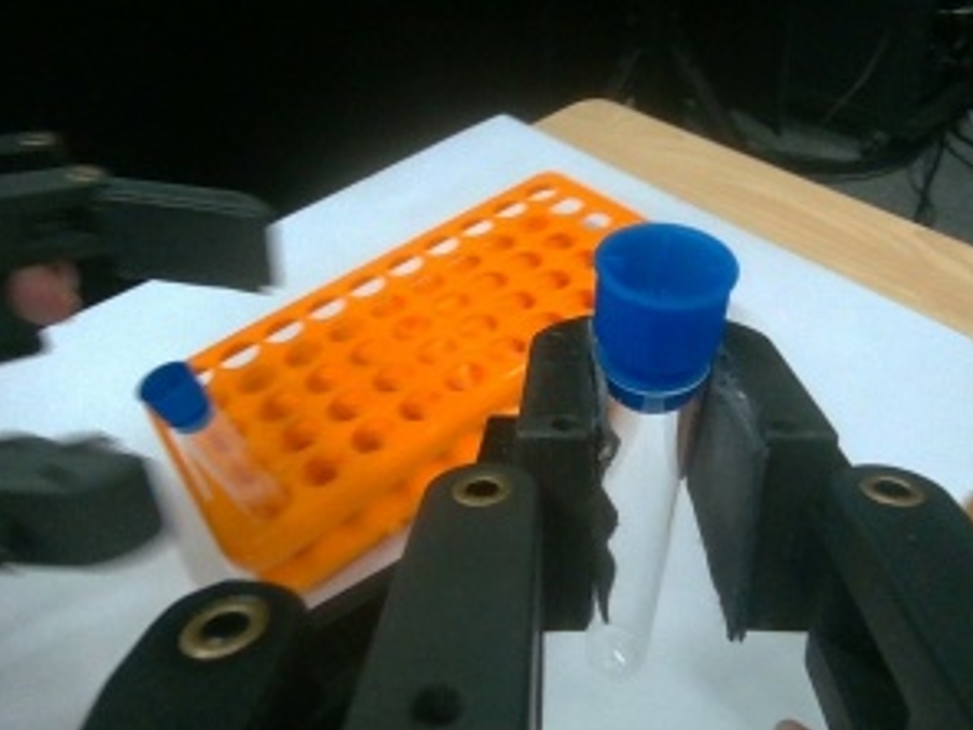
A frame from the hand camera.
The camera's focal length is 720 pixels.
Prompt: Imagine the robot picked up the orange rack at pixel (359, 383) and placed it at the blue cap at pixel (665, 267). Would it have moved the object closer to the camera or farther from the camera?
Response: closer

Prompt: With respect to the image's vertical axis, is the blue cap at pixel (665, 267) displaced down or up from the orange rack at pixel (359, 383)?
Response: up

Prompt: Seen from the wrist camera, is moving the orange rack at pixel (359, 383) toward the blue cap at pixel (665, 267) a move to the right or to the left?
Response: right

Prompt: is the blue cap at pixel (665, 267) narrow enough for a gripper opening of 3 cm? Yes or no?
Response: Yes.

